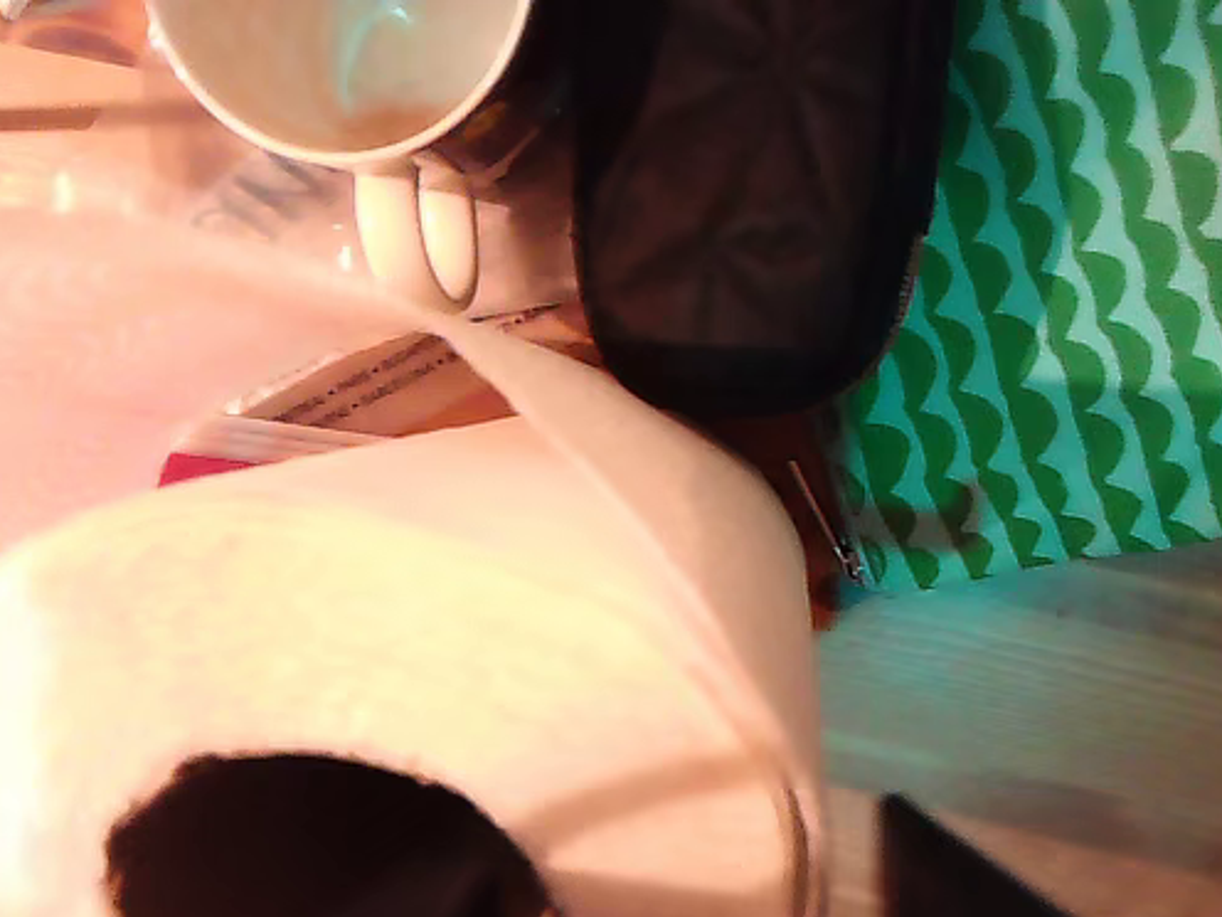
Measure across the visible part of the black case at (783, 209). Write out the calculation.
Actual size: about 8.1 cm
Edge pixels: (577, 209), (930, 209)
Size in pixels = 930 - 577 = 353 px
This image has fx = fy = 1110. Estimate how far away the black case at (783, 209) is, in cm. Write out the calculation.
Distance = focal length * actual size / size in pixels = 1110 * 8.1 / 353 = 25.5 cm
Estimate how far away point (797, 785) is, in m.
0.108
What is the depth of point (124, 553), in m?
0.107
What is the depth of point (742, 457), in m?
0.313
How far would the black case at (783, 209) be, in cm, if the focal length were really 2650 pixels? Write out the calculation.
Distance = focal length * actual size / size in pixels = 2650 * 8.1 / 353 = 60.8 cm
